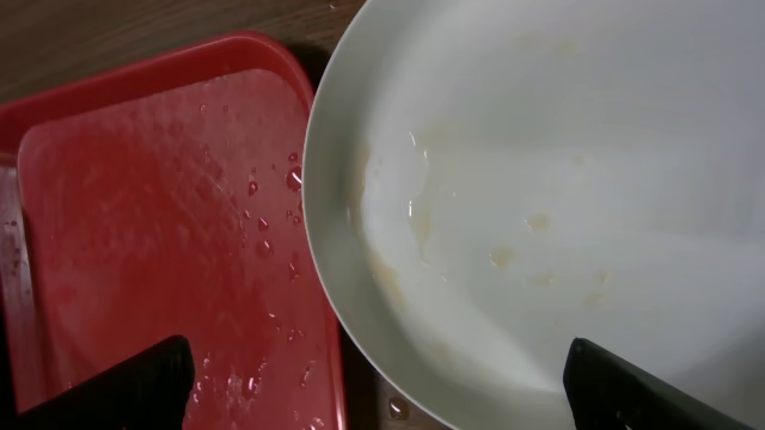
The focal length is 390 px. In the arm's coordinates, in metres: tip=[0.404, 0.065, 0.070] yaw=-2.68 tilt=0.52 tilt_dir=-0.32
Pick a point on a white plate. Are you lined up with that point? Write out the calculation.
White plate: pixel (540, 124)
Going straight down, the gripper lands at: (448, 282)
Offset right in the image ≈ 0.035 m
Offset up in the image ≈ 0.066 m
Image right, in the arm's axes = (cos(yaw), sin(yaw)) = (cos(-2.68), sin(-2.68)) = (-0.895, -0.445)
Image up, in the arm's axes = (-sin(yaw), cos(yaw)) = (0.445, -0.895)
Move = offset right × image right + offset up × image up = 0.035 × (-0.895, -0.445) + 0.066 × (0.445, -0.895) = (-0.002, -0.075) m
Target = tip + move = (0.404, 0.065) + (-0.002, -0.075) = (0.402, -0.010) m
Distance to move = √((-0.002)² + (-0.075)²) = 0.075 m
Lined up (within 0.02 m)? 0.075 ≥ 0.02, so no
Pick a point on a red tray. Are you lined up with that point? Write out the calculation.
Red tray: pixel (150, 161)
Going straight down, the gripper lands at: (448, 282)
Offset right in the image ≈ -0.185 m
Offset up in the image ≈ 0.056 m
Image right, in the arm's axes = (cos(yaw), sin(yaw)) = (cos(-2.68), sin(-2.68)) = (-0.895, -0.445)
Image up, in the arm's axes = (-sin(yaw), cos(yaw)) = (0.445, -0.895)
Move = offset right × image right + offset up × image up = -0.185 × (-0.895, -0.445) + 0.056 × (0.445, -0.895) = (0.190, 0.032) m
Target = tip + move = (0.404, 0.065) + (0.190, 0.032) = (0.594, 0.097) m
Distance to move = √(0.190² + 0.032²) = 0.193 m
Lined up (within 0.02 m)? 0.193 ≥ 0.02, so no
